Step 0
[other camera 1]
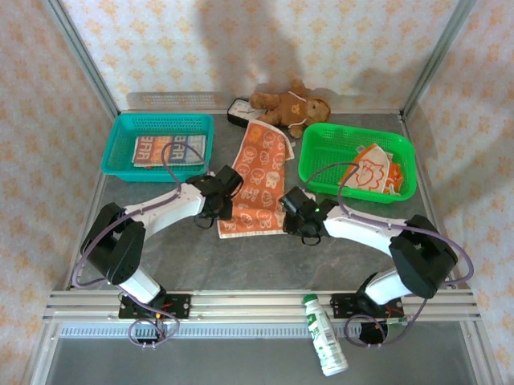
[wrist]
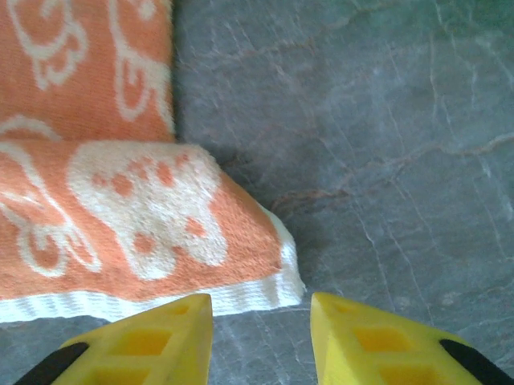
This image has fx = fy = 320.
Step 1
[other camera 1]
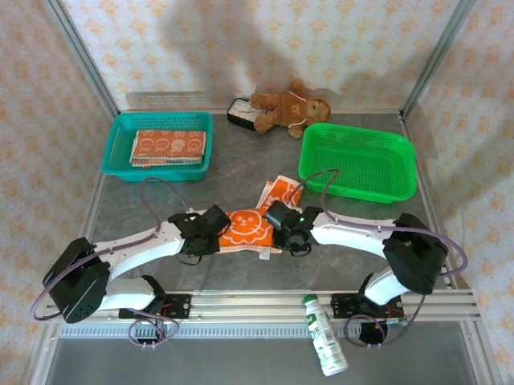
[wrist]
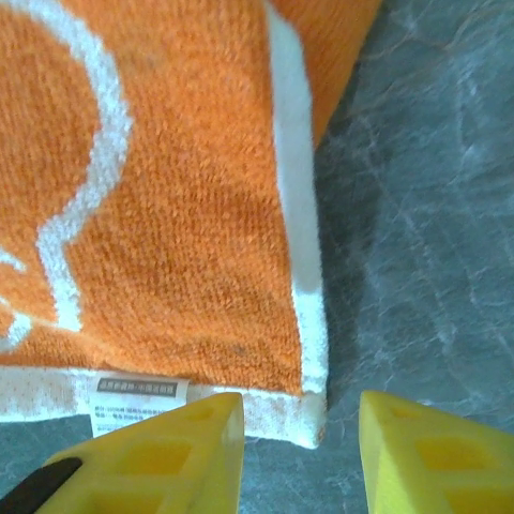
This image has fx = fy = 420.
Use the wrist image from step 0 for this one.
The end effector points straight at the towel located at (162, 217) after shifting 3.7 centimetres to the left and 1.2 centimetres up.
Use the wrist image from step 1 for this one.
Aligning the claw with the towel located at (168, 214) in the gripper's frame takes 3.4 centimetres to the left and 3.5 centimetres up.
